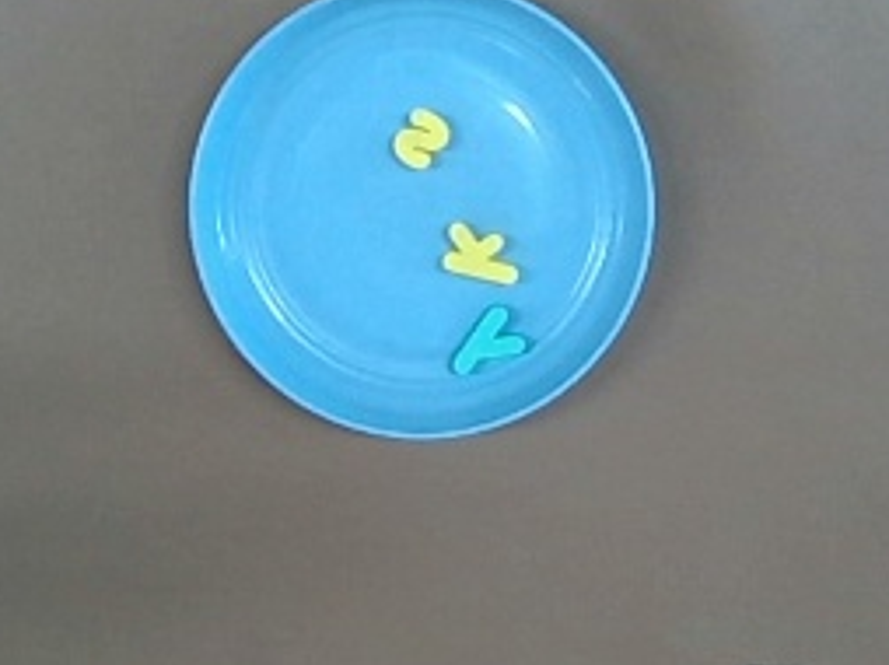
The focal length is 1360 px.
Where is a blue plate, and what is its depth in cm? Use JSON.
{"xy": [299, 295], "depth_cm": 59.8}
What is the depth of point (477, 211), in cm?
59.4
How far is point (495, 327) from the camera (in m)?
0.593
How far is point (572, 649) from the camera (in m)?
0.610
